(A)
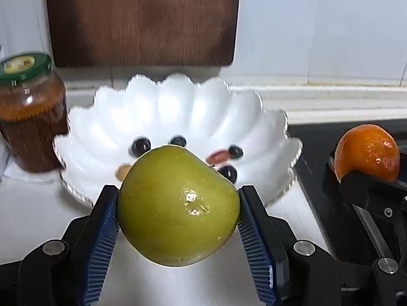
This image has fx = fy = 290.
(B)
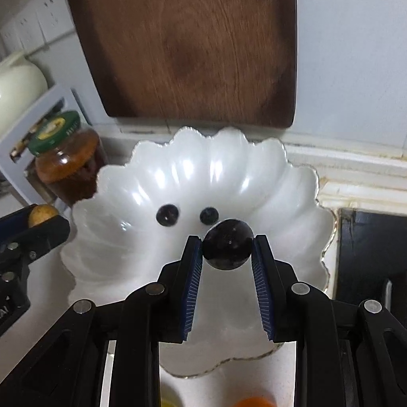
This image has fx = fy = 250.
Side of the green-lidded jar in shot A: left.
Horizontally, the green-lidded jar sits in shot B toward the left.
